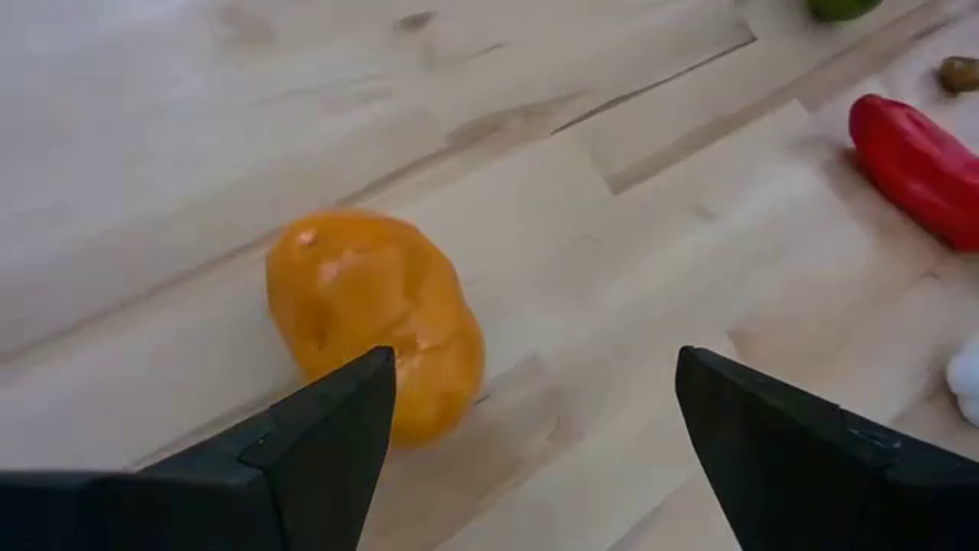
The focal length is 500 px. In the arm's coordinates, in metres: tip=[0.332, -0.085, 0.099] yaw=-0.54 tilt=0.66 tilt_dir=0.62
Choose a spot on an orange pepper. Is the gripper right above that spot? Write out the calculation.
Orange pepper: at (361, 280)
Where the gripper would land: (470, 379)
Gap right in the image ≈ -0.038 m
Gap up in the image ≈ 0.031 m
Image right, in the arm's axes = (cos(yaw), sin(yaw)) = (cos(-0.54), sin(-0.54)) = (0.858, -0.514)
Image up, in the arm's axes = (-sin(yaw), cos(yaw)) = (0.514, 0.858)
Move = gap right · image right + gap up · image up = -0.038 · (0.858, -0.514) + 0.031 · (0.514, 0.858) = (-0.017, 0.046) m
Goal = tip + move = (0.332, -0.085) + (-0.017, 0.046) = (0.315, -0.039) m
Distance to move = √((-0.017)² + 0.046²) = 0.049 m
Lined up (within 0.02 m)? 0.049 ≥ 0.02, so no
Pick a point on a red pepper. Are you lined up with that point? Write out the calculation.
Red pepper: at (920, 163)
Where the gripper would land: (470, 379)
Gap right in the image ≈ 0.271 m
Gap up in the image ≈ 0.126 m
Image right, in the arm's axes = (cos(yaw), sin(yaw)) = (cos(-0.54), sin(-0.54)) = (0.858, -0.514)
Image up, in the arm's axes = (-sin(yaw), cos(yaw)) = (0.514, 0.858)
Move = gap right · image right + gap up · image up = 0.271 · (0.858, -0.514) + 0.126 · (0.514, 0.858) = (0.297, -0.031) m
Goal = tip + move = (0.332, -0.085) + (0.297, -0.031) = (0.629, -0.116) m
Distance to move = √(0.297² + (-0.031)²) = 0.299 m
Lined up (within 0.02 m)? 0.299 ≥ 0.02, so no
